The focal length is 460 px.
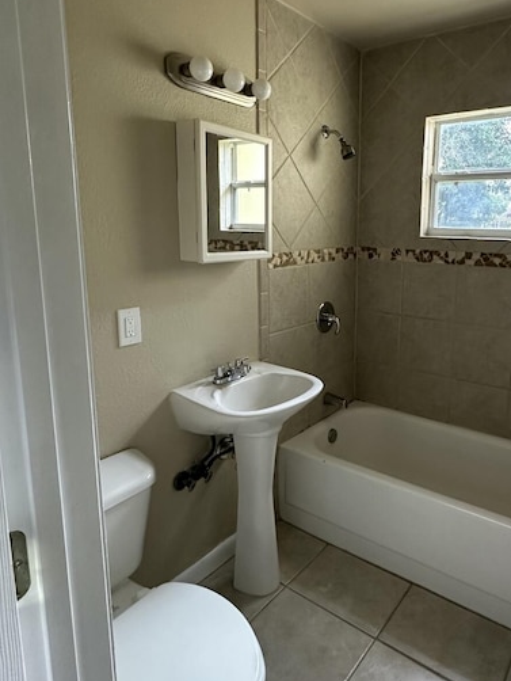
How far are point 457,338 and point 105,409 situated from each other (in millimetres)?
1731

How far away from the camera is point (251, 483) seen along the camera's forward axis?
6.31 ft

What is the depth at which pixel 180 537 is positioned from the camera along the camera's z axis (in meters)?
2.03

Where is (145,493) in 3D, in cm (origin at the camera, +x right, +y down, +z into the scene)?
(-33, 47, 157)

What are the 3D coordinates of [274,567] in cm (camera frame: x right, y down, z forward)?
(10, 92, 201)

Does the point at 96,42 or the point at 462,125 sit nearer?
the point at 96,42

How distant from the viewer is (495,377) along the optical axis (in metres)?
2.25

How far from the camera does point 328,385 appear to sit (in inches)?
104

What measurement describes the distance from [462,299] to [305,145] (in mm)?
1129

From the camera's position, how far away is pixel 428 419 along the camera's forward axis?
8.24 feet

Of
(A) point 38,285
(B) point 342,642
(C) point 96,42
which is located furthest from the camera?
(B) point 342,642

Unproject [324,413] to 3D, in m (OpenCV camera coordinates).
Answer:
(0.42, 0.40, 2.64)

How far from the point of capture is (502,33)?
1.90m

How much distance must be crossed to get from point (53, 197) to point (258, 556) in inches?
70.7

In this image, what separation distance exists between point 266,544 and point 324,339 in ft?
3.47

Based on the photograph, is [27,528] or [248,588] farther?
[248,588]

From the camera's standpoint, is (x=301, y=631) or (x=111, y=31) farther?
(x=301, y=631)

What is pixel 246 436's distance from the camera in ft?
6.01

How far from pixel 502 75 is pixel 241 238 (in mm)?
1482

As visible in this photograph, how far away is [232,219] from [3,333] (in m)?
1.41

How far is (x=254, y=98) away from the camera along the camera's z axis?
1789 mm

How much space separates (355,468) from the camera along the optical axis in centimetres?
210

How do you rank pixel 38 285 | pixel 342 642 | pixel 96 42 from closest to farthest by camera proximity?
pixel 38 285 → pixel 96 42 → pixel 342 642
